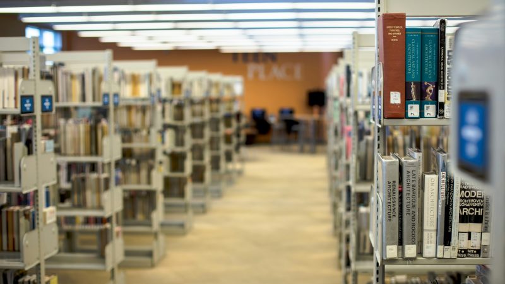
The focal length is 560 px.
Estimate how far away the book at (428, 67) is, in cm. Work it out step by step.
Endpoints: (430, 27), (429, 117)
Real size ~ 34.8 cm
Size in pixels = sqrt((430 - 429)**2 + (117 - 27)**2) = 90 px
Distance from the camera = focal length * real size / size in pixels = 560 * 34.8 / 90 = 216.5 cm
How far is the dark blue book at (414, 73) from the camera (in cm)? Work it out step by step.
Endpoints: (413, 27), (413, 118)
Real size ~ 34.9 cm
Size in pixels = 118 - 27 = 91 px
Distance from the camera = focal length * real size / size in pixels = 560 * 34.9 / 91 = 214.8 cm
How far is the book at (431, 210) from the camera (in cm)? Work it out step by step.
Endpoints: (430, 173), (429, 257)
Real size ~ 32.2 cm
Size in pixels = sqrt((430 - 429)**2 + (257 - 173)**2) = 84 px
Distance from the camera = focal length * real size / size in pixels = 560 * 32.2 / 84 = 214.7 cm
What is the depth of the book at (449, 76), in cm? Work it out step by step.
Endpoints: (450, 35), (448, 118)
Real size ~ 31.8 cm
Size in pixels = sqrt((450 - 448)**2 + (118 - 35)**2) = 83 px
Distance from the camera = focal length * real size / size in pixels = 560 * 31.8 / 83 = 214.6 cm
